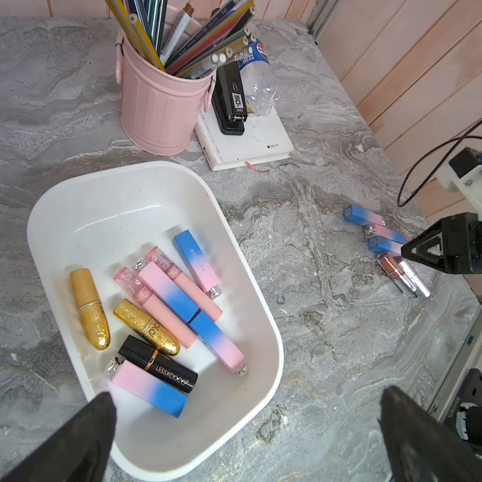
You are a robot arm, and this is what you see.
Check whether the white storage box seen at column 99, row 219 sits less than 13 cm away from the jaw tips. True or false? False.
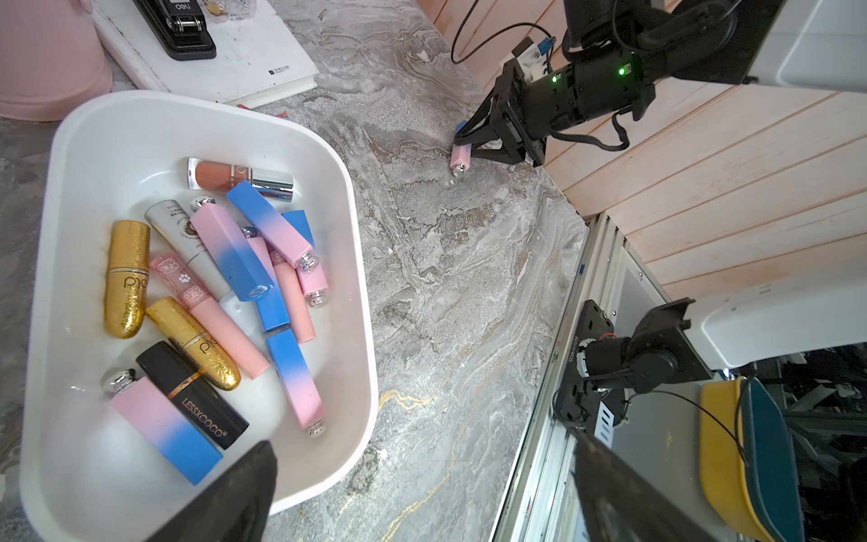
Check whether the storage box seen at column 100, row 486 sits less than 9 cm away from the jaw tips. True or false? False.
